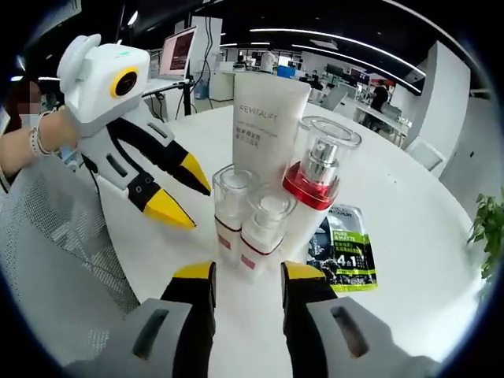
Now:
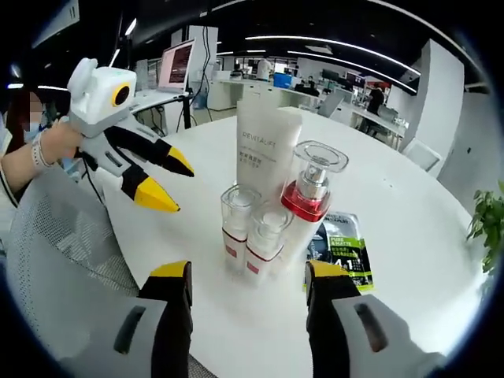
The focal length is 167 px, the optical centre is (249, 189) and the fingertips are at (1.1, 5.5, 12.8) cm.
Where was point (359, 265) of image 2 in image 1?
[363, 263]
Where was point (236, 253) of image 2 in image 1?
[230, 244]
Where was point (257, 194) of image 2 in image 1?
[255, 176]
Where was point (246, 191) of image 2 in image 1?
[242, 172]
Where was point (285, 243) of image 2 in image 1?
[285, 235]
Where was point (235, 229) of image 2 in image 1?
[229, 216]
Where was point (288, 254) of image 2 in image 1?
[288, 248]
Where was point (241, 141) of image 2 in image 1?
[238, 116]
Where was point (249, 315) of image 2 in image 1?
[244, 314]
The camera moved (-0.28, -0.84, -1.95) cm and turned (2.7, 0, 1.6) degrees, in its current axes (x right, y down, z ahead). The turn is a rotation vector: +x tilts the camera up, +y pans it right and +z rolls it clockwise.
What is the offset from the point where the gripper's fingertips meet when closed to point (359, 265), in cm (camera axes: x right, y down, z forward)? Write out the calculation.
Same point in image 1: (363, 263)
Lens distortion: too large to triangulate
Depth by eye ≈ 20.0 cm
Right of the camera ≈ 17.3 cm
Down from the camera ≈ 12.0 cm
Offset = (right, down, depth) − fingertips = (17.3, 12.0, 20.0) − (1.1, 5.5, 12.8) = (16.2, 6.5, 7.2) cm
Between the fingers? no
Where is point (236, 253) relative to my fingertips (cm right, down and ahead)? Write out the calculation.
Same point in image 1: (230, 244)
Lens distortion: small
Corrected for the turn = (230, 244) rotated by (-2.7, 0, -1.6) degrees = (231, 253)
Shift in x = 231 − 236 = -5 px, too small to triangulate
Depth by eye ≈ 16.1 cm
Right of the camera ≈ -1.3 cm
Down from the camera ≈ 6.5 cm
Offset = (right, down, depth) − fingertips = (-1.3, 6.5, 16.1) − (1.1, 5.5, 12.8) = (-2.4, 1.0, 3.3) cm
Between the fingers? no
